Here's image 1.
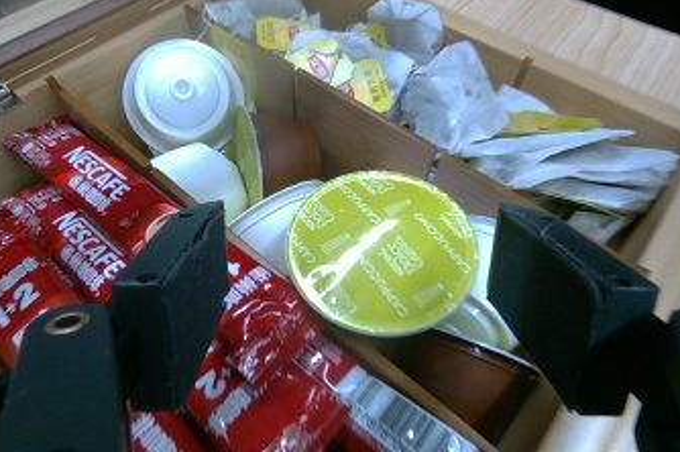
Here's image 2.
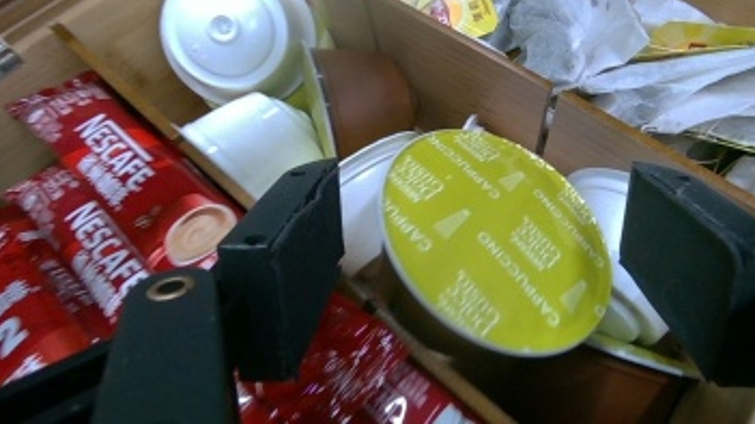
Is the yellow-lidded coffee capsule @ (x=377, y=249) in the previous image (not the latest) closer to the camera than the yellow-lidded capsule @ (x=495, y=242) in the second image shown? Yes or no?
no
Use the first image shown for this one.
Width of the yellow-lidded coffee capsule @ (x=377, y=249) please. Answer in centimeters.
5.1 cm
